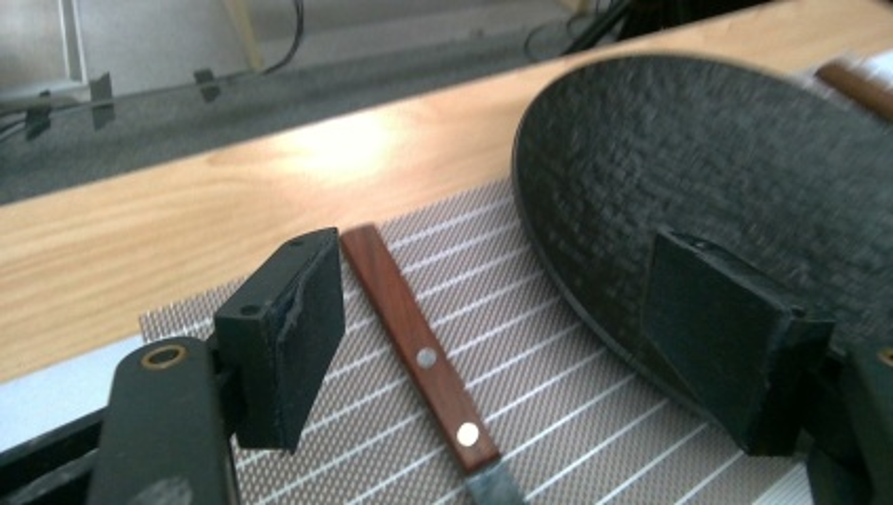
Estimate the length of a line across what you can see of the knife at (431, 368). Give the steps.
Physical size: about 1.2 cm
Edge pixels: (413, 378), (447, 360)
Apparent size = sqrt((447 - 413)^2 + (378 - 360)^2) = 38 px
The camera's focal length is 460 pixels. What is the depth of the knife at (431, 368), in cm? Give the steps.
Depth = focal length * physical size / apparent size = 460 * 1.2 / 38 = 14.5 cm
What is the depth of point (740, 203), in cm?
21.1
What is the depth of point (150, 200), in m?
0.214
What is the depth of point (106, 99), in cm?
121.3
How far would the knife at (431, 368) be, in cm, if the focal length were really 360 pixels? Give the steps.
Depth = focal length * physical size / apparent size = 360 * 1.2 / 38 = 11.4 cm
